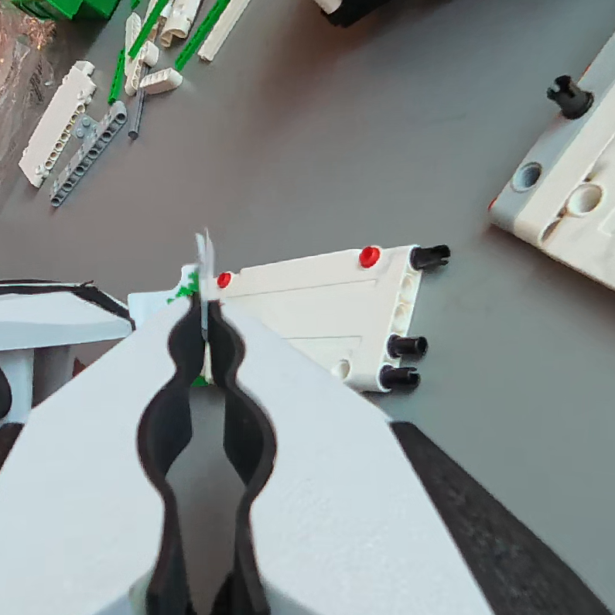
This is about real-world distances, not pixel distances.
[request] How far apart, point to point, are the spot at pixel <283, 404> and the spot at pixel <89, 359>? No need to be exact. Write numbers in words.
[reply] twenty-four centimetres
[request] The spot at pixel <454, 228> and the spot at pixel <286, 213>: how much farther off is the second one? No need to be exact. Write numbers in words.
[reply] five centimetres
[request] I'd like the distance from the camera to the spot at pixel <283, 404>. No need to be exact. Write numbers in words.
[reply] ten centimetres
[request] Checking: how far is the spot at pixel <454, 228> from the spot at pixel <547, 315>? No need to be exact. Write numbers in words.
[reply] four centimetres
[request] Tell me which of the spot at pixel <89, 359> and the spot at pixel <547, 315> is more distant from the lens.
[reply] the spot at pixel <89, 359>
